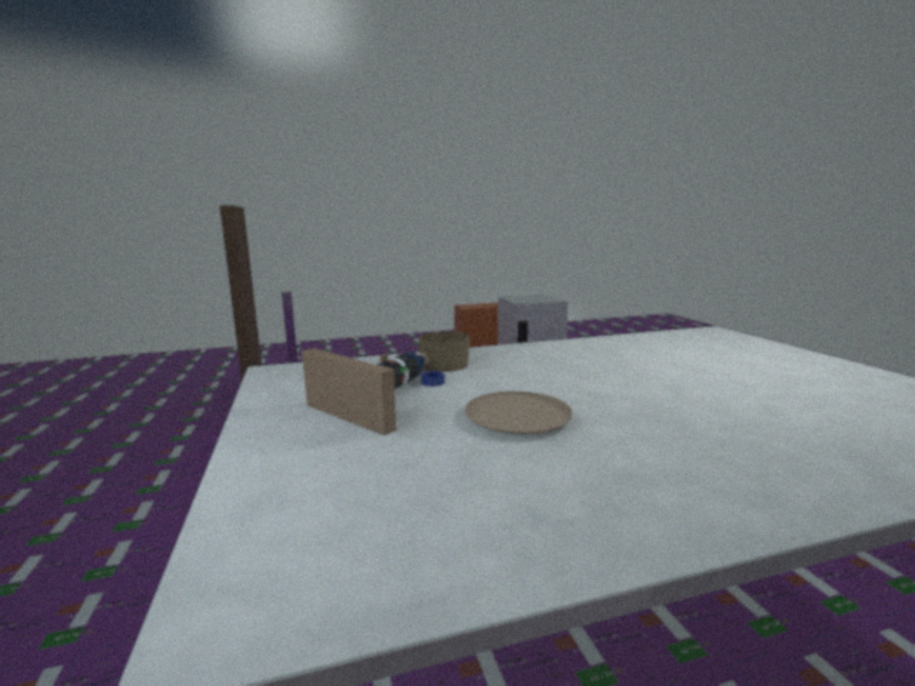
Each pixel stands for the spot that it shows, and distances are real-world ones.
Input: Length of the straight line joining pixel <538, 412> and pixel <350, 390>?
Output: About 35.4 centimeters
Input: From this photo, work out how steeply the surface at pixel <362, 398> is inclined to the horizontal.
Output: About 90 deg
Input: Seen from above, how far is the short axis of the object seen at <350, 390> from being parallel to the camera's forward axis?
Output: About 40 deg
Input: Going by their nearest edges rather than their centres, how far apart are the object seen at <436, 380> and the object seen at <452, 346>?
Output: About 5.2 centimeters
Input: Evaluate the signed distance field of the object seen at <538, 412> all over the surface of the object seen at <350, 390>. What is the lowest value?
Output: About 13.0 centimeters
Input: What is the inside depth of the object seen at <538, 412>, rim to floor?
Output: About 1.2 centimeters
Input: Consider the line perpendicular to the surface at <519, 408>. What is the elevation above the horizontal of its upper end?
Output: About 90 deg
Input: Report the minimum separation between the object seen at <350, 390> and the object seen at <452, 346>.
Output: About 29.2 centimeters
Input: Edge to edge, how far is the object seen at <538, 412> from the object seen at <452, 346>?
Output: About 21.2 centimeters
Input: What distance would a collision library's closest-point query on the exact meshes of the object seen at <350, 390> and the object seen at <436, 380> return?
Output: About 20.7 centimeters
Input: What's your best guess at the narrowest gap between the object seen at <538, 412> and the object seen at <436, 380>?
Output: About 13.8 centimeters
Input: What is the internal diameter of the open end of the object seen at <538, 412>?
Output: About 19.7 centimeters
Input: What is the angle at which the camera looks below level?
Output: About 14 deg
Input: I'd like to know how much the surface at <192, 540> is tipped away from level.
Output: About 0 deg
